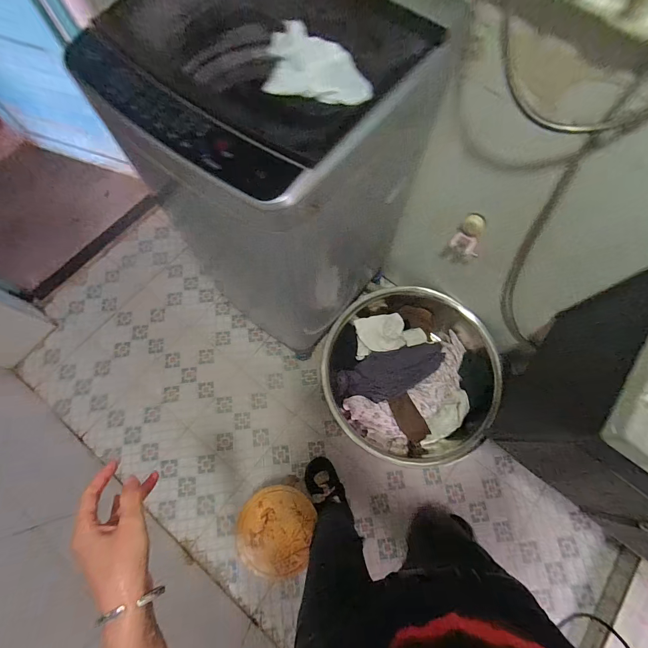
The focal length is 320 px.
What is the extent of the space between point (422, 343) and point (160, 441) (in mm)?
1060

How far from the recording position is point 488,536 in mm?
1134

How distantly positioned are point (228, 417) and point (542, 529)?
1.208 meters

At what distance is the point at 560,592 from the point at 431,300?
1084 mm

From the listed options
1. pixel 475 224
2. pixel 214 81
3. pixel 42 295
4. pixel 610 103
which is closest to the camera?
pixel 610 103

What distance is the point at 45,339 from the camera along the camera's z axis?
1302 millimetres

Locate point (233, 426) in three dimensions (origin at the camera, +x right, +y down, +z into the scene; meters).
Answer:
(-0.348, 0.394, 1.237)

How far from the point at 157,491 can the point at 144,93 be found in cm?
115.5

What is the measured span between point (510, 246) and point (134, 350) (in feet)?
4.742

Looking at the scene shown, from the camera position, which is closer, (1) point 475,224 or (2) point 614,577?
(1) point 475,224

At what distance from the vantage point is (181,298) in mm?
1406

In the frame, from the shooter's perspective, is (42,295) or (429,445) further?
(42,295)

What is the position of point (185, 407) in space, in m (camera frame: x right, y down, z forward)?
(-0.536, 0.323, 1.241)

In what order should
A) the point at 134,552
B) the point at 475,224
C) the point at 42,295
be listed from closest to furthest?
1. the point at 134,552
2. the point at 475,224
3. the point at 42,295

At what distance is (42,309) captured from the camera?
4.441ft

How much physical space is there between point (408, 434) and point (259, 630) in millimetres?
783

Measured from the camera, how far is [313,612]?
49.9 centimetres

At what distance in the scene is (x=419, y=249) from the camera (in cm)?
124.8

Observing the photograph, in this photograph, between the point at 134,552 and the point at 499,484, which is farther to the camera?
the point at 499,484

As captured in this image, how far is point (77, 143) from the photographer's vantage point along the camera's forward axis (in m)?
1.539

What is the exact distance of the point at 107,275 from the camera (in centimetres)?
138.8

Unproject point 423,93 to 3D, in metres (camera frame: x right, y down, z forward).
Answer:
(0.218, -0.504, 0.703)

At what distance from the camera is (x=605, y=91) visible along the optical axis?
53.7 cm
